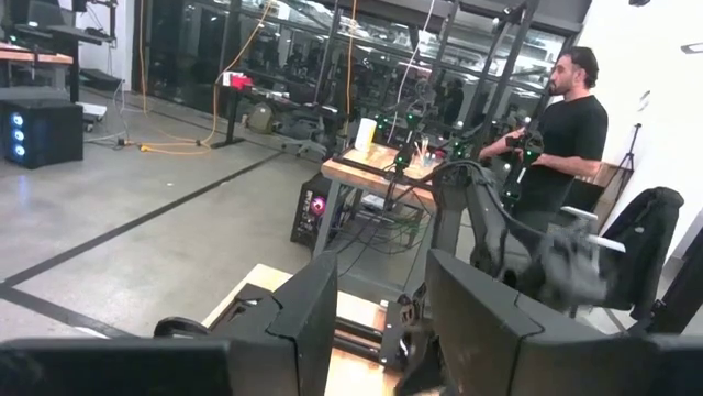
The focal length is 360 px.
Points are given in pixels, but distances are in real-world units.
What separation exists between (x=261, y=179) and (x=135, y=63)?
2930 mm

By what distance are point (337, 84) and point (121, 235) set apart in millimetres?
3093

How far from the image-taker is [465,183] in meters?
0.601

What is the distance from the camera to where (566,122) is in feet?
6.207

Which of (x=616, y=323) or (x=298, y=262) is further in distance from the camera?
(x=616, y=323)

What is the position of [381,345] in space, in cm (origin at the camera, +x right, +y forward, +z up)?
(5.6, 71.6, -29.1)

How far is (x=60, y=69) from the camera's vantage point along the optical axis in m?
2.965

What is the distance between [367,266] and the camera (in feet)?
8.149

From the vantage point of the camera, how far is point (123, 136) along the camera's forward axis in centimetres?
377.1

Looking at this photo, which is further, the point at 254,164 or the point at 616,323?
the point at 254,164

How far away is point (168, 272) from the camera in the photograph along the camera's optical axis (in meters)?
2.048

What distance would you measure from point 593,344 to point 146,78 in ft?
19.581

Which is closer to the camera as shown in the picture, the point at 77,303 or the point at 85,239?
the point at 77,303

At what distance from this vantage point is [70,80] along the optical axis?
306.9 cm

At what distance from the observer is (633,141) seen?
4139 mm

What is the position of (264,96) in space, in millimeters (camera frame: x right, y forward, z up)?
(-1072, 4254, 1258)

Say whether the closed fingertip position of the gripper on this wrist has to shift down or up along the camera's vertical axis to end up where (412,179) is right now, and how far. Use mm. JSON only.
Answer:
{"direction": "up", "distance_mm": 137}

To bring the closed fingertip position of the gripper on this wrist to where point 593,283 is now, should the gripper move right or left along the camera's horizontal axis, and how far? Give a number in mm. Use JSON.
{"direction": "right", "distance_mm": 229}

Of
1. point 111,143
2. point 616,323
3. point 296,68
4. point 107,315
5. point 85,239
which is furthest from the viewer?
point 296,68

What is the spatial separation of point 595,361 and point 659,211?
2.670m

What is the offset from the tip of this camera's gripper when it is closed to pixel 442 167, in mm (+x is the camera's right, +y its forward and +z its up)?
(152, 544, 81)

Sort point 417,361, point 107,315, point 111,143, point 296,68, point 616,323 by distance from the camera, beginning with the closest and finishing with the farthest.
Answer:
point 417,361
point 107,315
point 616,323
point 111,143
point 296,68

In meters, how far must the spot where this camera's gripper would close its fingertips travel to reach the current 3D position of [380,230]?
2.814

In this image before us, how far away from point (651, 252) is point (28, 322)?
3151mm

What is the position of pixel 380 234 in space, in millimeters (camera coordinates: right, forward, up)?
(217, 2893, -270)

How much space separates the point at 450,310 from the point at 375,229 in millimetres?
2817

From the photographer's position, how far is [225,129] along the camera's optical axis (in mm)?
4777
